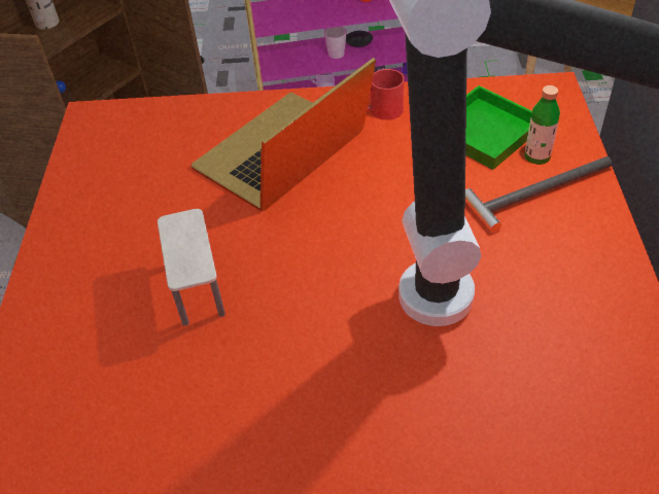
[request] depth from camera for the tray at (494,127)
Answer in feet.
[reply] 5.7ft
[request] Let me know the depth of the mug at (387,99). Answer in feet.
[reply] 5.7ft
[request] How far does the bottle at (543,128) lie from the point of view of this shot? Answer in feet.
[reply] 5.2ft
[request] Looking at this photo, is the laptop at (289,142) farther from the camera than the point at (278,81)?
[reply] no
[request] Can you tell how far the point at (543,107) is from the camera? Answer in feet.
[reply] 5.1ft
